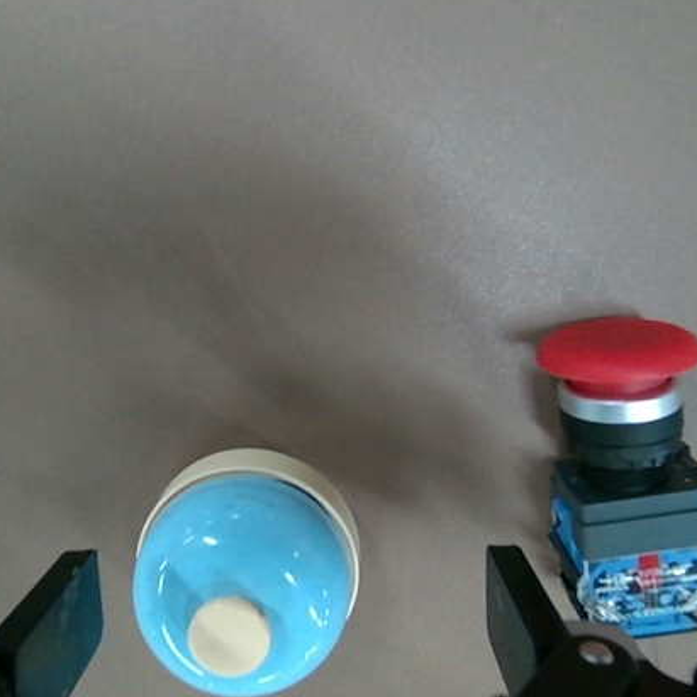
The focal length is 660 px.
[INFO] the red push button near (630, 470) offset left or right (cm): right: 8.2
